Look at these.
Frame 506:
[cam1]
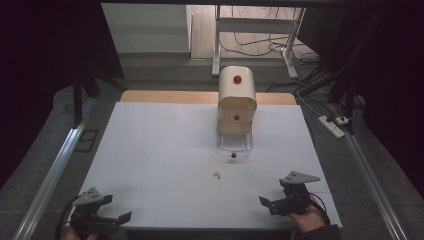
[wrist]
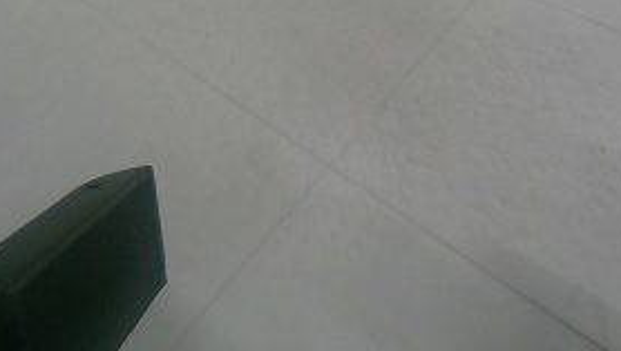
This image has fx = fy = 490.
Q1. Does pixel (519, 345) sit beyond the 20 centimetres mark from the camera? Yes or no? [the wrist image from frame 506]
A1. No

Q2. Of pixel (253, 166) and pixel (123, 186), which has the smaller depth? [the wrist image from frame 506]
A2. Pixel (123, 186)

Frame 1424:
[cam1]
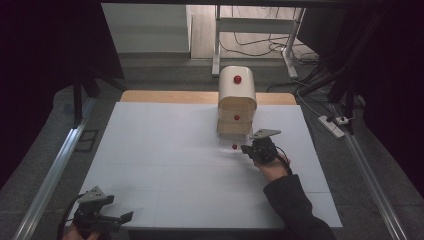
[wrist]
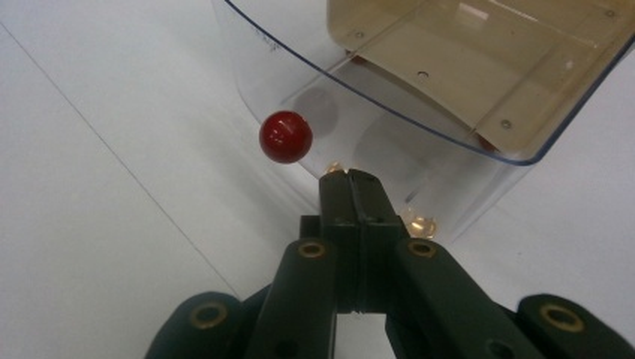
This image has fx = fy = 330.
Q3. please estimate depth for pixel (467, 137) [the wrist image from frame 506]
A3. Around 14.3 centimetres

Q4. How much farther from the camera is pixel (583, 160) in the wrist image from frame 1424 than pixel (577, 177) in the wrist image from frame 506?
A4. 3.3 centimetres

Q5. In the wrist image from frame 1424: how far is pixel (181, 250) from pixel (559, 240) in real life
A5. Around 16.7 centimetres

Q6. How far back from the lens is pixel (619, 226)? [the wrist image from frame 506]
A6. Around 12.3 centimetres

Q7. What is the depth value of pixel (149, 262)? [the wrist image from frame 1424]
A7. Around 14.2 centimetres

